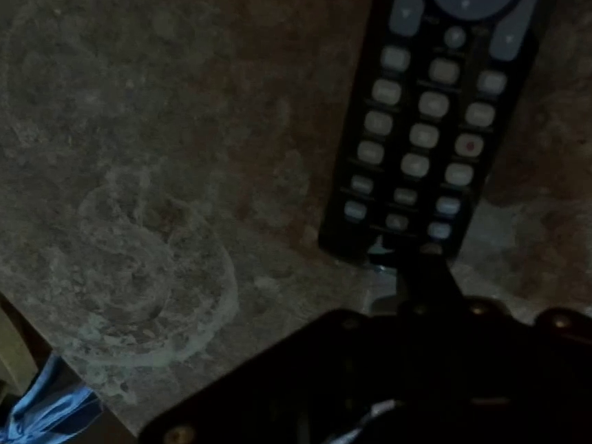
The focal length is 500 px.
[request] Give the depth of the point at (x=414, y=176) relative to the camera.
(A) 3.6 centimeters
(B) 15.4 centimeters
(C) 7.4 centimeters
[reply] B
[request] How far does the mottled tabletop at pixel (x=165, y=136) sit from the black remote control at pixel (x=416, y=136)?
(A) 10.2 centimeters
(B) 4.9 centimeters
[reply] A
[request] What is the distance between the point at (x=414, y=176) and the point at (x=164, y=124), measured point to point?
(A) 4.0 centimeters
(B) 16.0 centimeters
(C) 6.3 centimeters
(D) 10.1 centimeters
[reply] D
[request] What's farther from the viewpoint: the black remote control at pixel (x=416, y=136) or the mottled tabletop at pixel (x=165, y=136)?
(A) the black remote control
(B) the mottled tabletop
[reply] B
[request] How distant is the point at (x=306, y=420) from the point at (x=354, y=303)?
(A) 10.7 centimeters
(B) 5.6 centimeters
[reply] A
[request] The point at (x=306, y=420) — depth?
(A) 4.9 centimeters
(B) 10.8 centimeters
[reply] B
